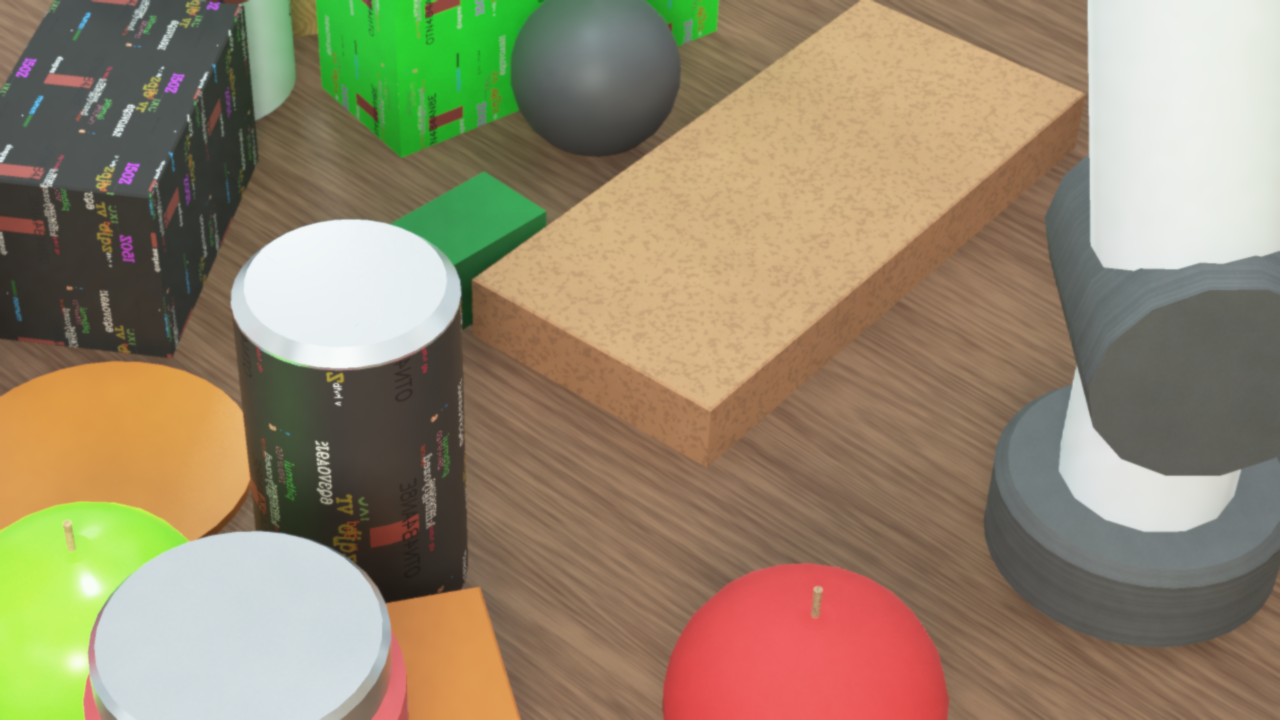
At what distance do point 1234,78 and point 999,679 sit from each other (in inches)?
8.30

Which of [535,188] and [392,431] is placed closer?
[392,431]

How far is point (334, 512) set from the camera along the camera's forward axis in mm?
693

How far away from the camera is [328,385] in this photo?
660 mm

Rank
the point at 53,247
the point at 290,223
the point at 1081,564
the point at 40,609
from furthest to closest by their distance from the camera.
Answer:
the point at 290,223 > the point at 53,247 > the point at 1081,564 > the point at 40,609

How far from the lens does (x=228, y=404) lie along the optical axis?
81.1 centimetres

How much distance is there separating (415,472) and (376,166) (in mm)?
259

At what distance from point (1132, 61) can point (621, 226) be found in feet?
0.878

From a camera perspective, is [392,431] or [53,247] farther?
[53,247]

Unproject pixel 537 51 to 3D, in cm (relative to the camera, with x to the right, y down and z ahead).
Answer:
(-3.9, -11.7, 89.4)

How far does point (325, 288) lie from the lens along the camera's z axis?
2.215 feet

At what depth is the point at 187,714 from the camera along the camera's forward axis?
57.1cm

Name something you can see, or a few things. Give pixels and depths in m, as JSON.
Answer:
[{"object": "ball", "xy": [595, 74], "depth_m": 0.886}, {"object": "coaster", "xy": [124, 445], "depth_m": 0.794}]

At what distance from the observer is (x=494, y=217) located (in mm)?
849

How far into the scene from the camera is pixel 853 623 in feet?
2.128

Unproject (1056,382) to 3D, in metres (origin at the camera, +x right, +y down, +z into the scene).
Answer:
(0.148, 0.008, 0.839)

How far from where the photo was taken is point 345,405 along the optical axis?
66.5cm

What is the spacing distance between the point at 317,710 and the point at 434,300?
5.67 inches
